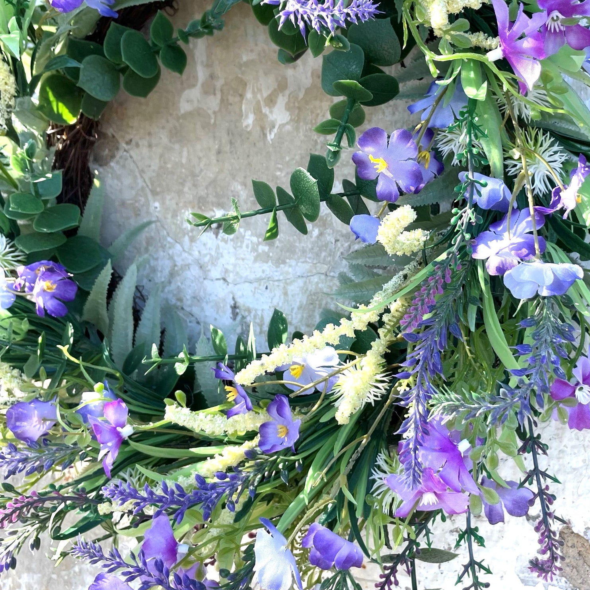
Between the round green leaf at (57, 219) and the lavender flower spike at (320, 11), the distance is 25.8cm.
In the real world, the longest dimension of the round green leaf at (57, 219) is about 3.3cm.
